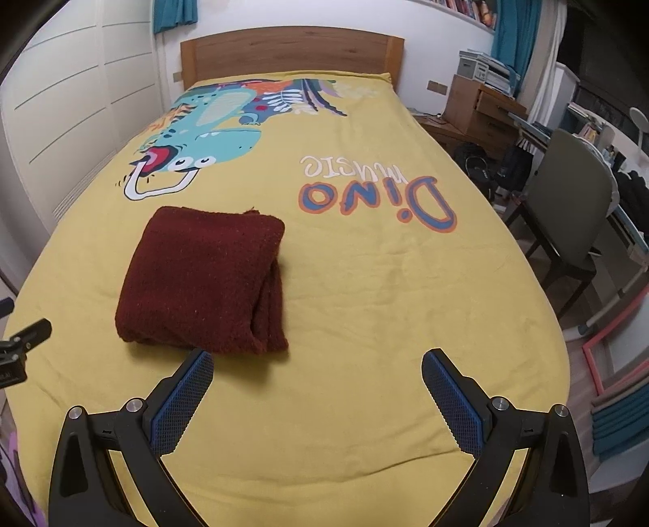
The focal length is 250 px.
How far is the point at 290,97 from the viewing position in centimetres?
100.3

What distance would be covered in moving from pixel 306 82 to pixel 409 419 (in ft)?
4.987

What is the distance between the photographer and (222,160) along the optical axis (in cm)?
58.4

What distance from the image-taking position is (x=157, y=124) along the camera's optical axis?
2.891 feet

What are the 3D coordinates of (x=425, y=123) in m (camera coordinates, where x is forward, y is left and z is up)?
(1.304, -0.685, 1.007)

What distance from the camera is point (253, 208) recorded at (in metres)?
0.456

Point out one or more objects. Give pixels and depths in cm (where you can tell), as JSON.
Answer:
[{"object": "teal dinosaur", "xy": [203, 133], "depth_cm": 73.2}, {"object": "grey-green chair", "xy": [567, 202]}]

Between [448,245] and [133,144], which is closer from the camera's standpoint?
[448,245]

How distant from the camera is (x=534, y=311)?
1.149ft

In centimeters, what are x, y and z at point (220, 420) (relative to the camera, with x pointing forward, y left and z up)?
(24.3, 11.7, -16.8)

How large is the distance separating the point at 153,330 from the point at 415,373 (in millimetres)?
333

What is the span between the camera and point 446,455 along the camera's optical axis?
226 millimetres

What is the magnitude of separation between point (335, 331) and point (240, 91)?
4.445 feet

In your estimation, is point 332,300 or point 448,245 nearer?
point 332,300

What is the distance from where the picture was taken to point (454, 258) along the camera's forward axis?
0.410 m

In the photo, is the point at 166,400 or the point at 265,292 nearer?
the point at 166,400

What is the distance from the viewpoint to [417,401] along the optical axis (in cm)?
27.0

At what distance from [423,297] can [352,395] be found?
0.183 metres
